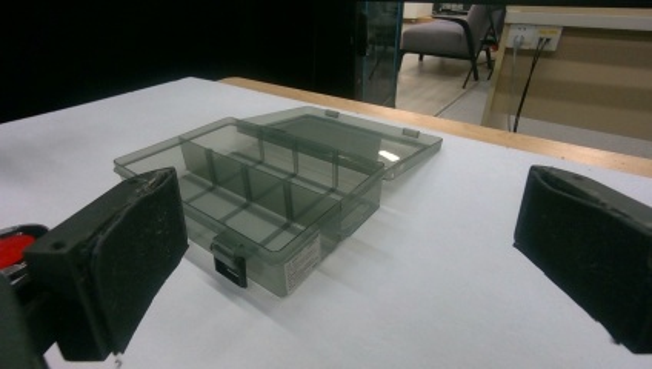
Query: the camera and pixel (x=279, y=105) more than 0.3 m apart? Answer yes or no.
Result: Yes.
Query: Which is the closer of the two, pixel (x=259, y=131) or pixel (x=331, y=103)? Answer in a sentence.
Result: Of pixel (x=331, y=103) and pixel (x=259, y=131), the one nearer the lens is pixel (x=259, y=131).
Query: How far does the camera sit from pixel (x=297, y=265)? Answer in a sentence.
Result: Pixel (x=297, y=265) has a depth from the camera of 0.207 m.
